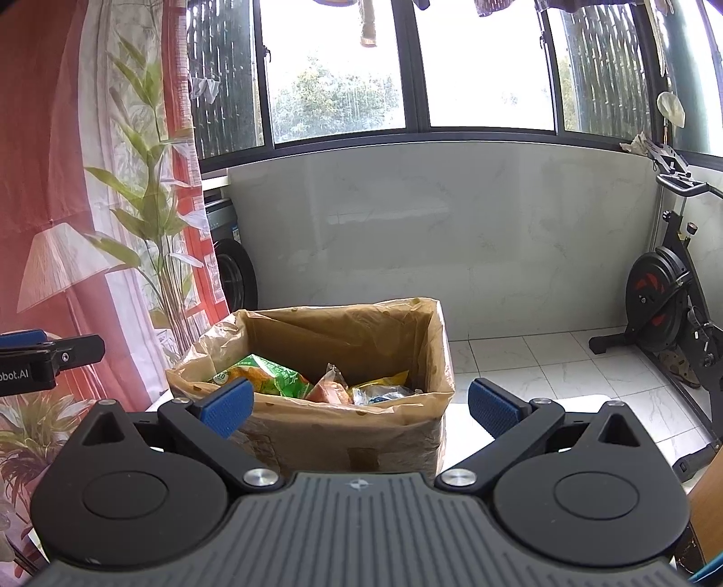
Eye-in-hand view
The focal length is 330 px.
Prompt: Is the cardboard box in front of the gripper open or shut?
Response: The box is open at the top.

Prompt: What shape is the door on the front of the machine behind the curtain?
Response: The door is round.

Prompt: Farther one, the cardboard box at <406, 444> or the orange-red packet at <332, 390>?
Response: orange-red packet

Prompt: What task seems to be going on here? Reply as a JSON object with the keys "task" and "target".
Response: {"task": "picking up or handling packets in a container", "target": "the packets in the cardboard box"}

